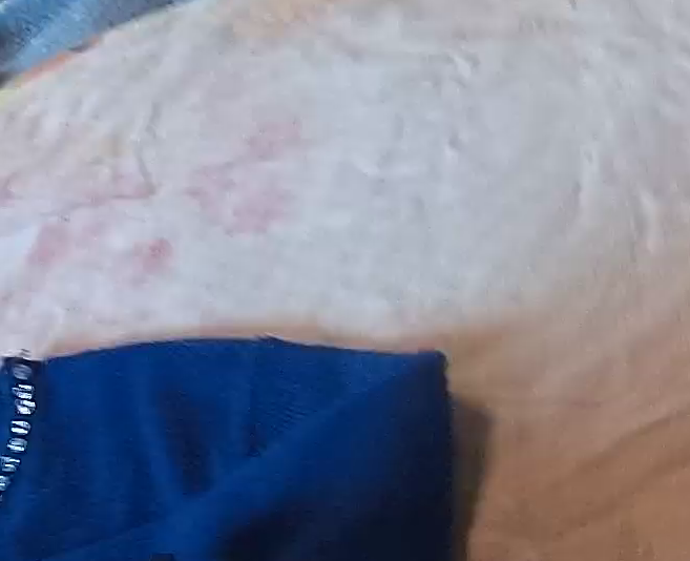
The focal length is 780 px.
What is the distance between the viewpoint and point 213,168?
0.292 metres

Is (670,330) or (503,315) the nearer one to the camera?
(670,330)

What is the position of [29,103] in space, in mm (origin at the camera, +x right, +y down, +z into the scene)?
(-196, -118, 462)

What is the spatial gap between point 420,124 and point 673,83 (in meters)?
0.084

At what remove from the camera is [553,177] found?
20.9cm

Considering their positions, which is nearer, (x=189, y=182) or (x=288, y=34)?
(x=189, y=182)

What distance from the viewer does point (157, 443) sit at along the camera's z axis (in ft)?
0.636

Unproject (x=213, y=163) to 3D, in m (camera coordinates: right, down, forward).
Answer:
(-0.049, -0.045, 0.294)

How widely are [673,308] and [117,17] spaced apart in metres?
0.597

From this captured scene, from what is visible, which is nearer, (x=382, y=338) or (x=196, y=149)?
(x=382, y=338)

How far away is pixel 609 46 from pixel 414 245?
0.326 feet

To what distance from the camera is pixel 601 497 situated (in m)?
0.141

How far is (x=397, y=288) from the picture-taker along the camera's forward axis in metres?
0.205

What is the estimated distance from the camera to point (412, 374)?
0.524 feet

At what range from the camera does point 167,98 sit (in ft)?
1.178

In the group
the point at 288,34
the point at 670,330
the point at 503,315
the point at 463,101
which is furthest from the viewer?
the point at 288,34

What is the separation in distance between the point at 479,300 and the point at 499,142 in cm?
6.2

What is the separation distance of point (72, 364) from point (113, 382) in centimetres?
2.2

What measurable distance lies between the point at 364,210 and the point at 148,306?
7.7cm

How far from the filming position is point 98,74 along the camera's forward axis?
43.7 centimetres

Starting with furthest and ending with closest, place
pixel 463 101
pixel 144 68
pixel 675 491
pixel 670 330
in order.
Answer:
1. pixel 144 68
2. pixel 463 101
3. pixel 670 330
4. pixel 675 491

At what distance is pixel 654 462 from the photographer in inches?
5.56

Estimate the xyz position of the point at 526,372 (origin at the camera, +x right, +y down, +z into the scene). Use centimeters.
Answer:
(4.0, 1.9, 16.9)
